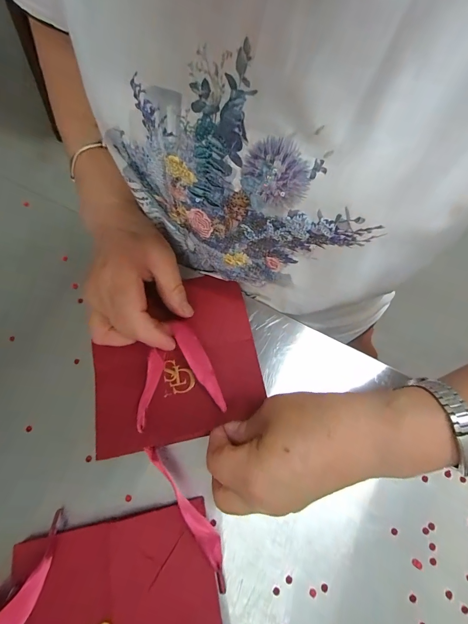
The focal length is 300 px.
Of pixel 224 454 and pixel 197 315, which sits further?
pixel 197 315

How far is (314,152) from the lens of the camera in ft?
0.473

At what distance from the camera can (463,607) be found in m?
0.219

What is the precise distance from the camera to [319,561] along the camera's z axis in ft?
0.752

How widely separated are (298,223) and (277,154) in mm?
38

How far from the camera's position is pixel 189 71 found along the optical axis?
0.146 m

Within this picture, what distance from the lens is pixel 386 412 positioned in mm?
168

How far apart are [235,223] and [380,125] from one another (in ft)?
0.312

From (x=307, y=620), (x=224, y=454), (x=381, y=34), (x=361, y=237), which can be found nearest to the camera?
(x=381, y=34)

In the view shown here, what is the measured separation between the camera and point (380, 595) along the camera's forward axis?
222mm

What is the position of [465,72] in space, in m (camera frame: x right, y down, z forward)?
(0.083, -0.086, 0.110)

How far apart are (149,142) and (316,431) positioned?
19.2 centimetres

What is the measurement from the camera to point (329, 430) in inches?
6.86

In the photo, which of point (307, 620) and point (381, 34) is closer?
point (381, 34)

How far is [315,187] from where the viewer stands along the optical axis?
15.3 cm

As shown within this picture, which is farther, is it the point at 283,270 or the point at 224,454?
the point at 283,270

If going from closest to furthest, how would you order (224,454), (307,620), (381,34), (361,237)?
(381,34) < (361,237) < (224,454) < (307,620)

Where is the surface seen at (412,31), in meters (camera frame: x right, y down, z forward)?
(0.064, -0.101, 0.110)

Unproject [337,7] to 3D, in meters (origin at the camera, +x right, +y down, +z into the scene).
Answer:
(0.038, -0.113, 0.113)

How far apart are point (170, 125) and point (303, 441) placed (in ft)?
0.629

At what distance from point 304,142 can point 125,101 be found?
0.330 ft

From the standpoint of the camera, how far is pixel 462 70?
11.0cm
